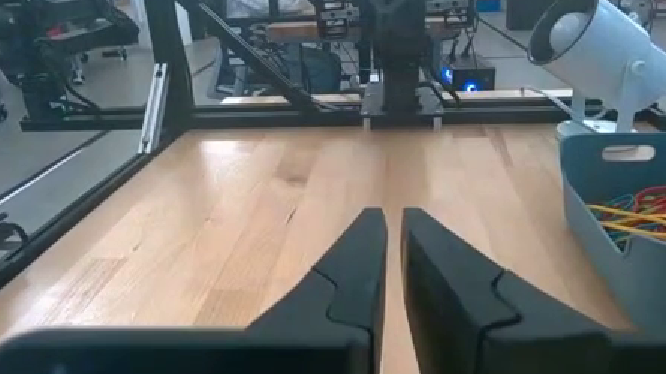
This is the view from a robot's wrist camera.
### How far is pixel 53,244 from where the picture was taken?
49.1cm

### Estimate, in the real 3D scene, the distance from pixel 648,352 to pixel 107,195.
62.5cm

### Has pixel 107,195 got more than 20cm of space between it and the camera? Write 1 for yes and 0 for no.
1

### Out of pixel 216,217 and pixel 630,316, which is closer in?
Pixel 630,316

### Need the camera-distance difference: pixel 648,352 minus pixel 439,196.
-50.5cm

